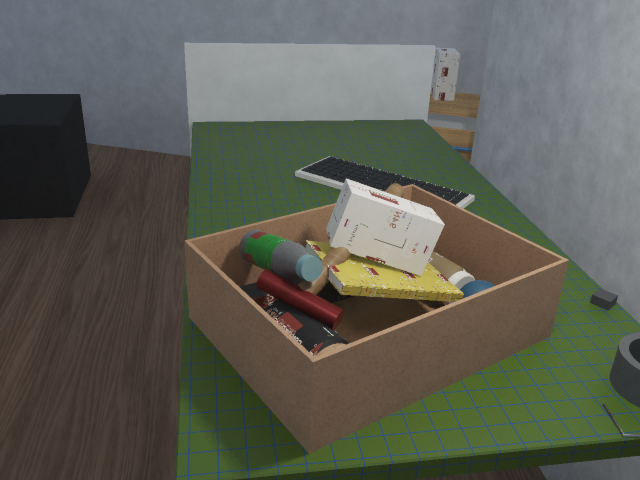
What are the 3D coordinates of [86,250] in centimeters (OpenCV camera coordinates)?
(-91.0, 4.1, 248.5)

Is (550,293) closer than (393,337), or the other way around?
(393,337)

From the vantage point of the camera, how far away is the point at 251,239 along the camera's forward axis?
83.7 cm

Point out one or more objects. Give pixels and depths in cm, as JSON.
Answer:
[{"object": "bottle", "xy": [279, 256], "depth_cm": 77.4}, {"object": "book", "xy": [384, 279], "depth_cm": 80.8}]

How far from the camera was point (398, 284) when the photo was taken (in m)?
0.805

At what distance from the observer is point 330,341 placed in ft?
2.355

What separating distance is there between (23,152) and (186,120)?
3.246 ft

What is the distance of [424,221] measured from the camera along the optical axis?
821 millimetres

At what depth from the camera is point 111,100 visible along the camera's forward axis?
345.8 cm

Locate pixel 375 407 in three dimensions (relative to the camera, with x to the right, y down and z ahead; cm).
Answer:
(6.1, 18.5, 70.5)

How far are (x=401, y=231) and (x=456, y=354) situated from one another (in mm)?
171

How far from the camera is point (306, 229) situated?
3.083 ft

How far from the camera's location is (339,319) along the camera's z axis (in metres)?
0.756

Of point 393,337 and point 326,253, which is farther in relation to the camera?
point 326,253

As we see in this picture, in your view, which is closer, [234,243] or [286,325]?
[286,325]

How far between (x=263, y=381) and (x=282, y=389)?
44mm

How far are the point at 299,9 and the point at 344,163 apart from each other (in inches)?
72.04

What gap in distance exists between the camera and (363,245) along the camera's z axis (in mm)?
827
